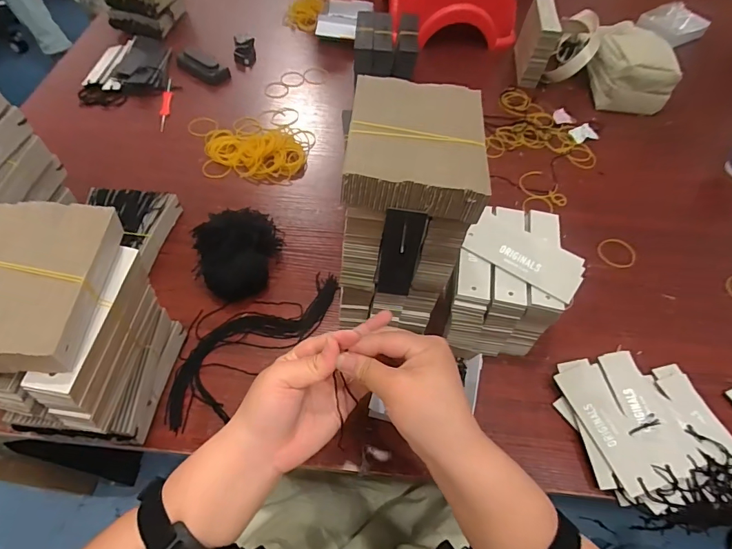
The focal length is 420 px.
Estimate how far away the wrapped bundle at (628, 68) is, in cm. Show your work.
Edges: (586, 69), (681, 69)
Physical span parallel to the image plane: about 17.0 cm
Apparent span = 681 - 586 = 95 px
Depth = focal length * physical span / apparent span = 420 * 17.0 / 95 = 75.2 cm
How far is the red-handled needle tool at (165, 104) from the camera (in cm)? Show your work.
Edges: (170, 78), (161, 131)
Physical span parallel to the image plane: about 9.3 cm
Apparent span = sqrt((170 - 161)^2 + (131 - 78)^2) = 54 px
Depth = focal length * physical span / apparent span = 420 * 9.3 / 54 = 72.3 cm
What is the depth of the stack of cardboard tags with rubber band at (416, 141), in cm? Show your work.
Edges: (343, 159), (487, 159)
Physical span parallel to the image plane: about 11.7 cm
Apparent span = 487 - 343 = 144 px
Depth = focal length * physical span / apparent span = 420 * 11.7 / 144 = 34.1 cm
